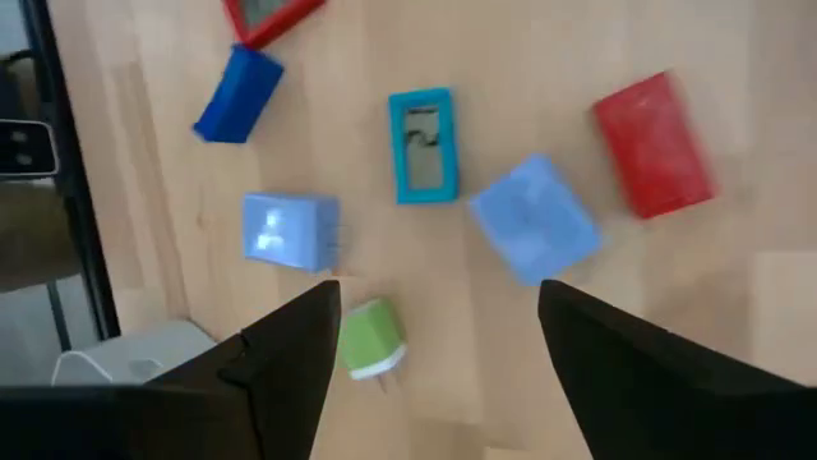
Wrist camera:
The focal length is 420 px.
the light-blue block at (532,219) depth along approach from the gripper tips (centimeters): 9.9
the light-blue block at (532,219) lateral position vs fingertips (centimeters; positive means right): 5.2
